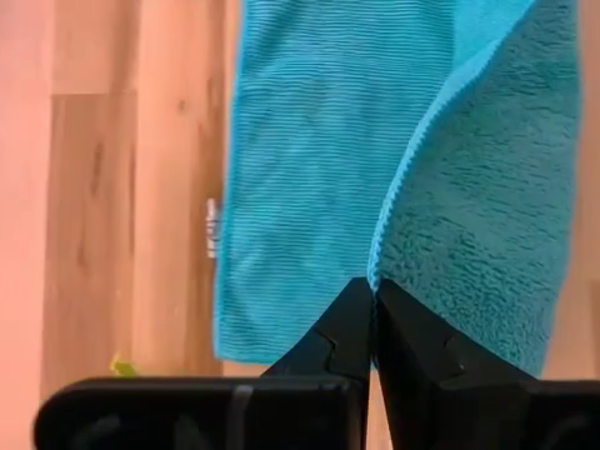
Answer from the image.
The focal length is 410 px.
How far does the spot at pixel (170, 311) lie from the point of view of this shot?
20.4 cm, roughly.
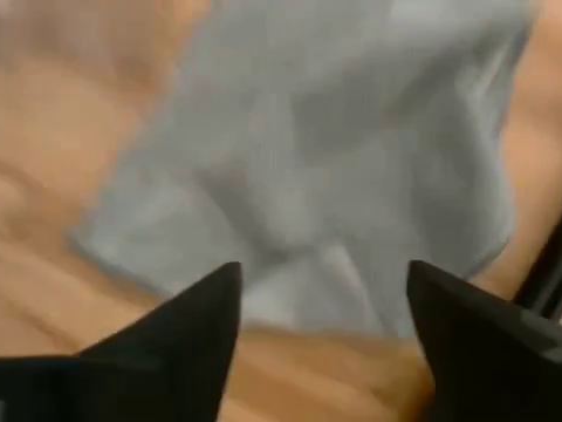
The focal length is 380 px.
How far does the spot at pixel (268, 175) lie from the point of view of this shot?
25.0 cm, roughly.
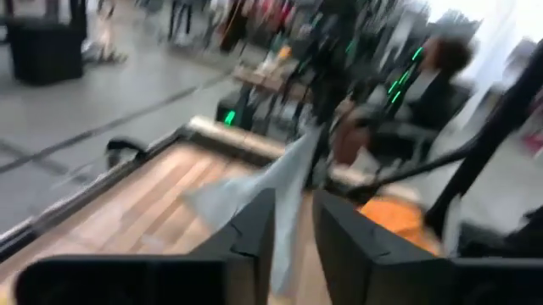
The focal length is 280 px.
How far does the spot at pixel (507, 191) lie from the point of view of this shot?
310.7 cm, roughly.
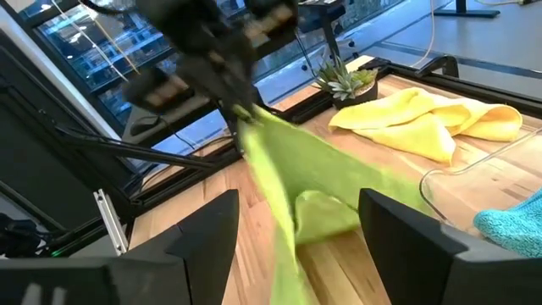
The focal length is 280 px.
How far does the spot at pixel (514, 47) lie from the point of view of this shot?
202.2 cm, roughly.
